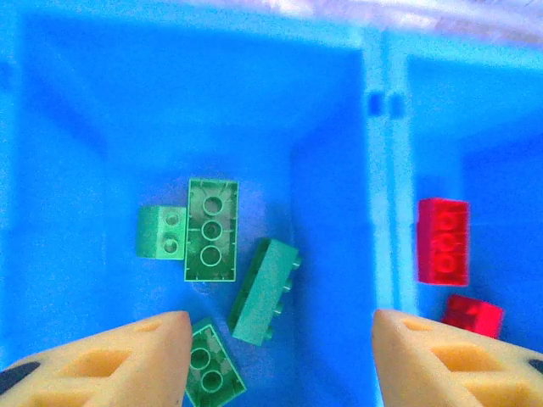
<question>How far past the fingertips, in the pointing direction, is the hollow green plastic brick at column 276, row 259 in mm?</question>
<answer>104mm.</answer>
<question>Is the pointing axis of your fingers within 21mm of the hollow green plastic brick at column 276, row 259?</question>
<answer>No.</answer>
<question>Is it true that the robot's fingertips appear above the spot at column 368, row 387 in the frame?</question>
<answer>Yes.</answer>
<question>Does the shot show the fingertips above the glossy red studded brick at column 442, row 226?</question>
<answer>No.</answer>
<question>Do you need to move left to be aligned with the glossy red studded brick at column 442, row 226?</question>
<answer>No.</answer>
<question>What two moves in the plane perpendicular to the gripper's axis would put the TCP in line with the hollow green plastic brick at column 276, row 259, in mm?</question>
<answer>Left: 2mm; down: 49mm.</answer>
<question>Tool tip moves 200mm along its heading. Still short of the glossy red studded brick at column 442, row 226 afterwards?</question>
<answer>No.</answer>
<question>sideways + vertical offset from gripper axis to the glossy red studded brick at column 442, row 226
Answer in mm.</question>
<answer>Right: 123mm; down: 52mm.</answer>
